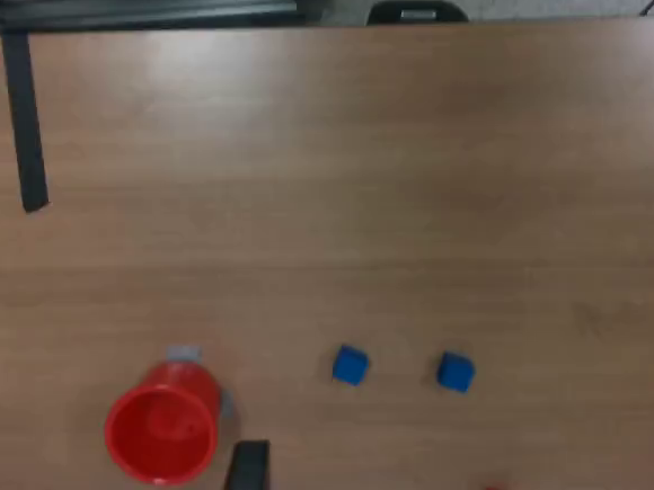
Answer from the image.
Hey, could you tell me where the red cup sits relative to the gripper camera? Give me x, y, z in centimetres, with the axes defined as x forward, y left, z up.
(66.4, 15.4, -19.7)
